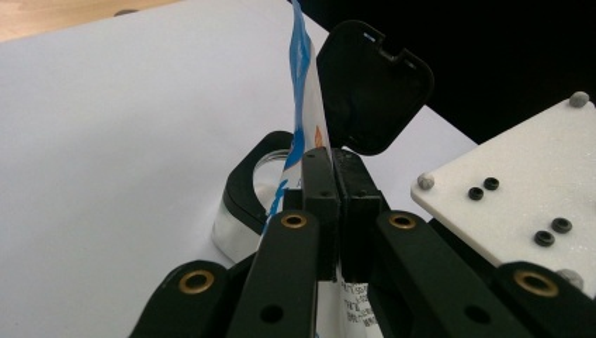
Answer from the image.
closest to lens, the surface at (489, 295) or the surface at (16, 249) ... the surface at (489, 295)
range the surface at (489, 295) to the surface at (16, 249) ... 0.256 m
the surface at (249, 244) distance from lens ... 0.199 m
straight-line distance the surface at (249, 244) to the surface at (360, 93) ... 0.122 m
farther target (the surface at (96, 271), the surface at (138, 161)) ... the surface at (138, 161)
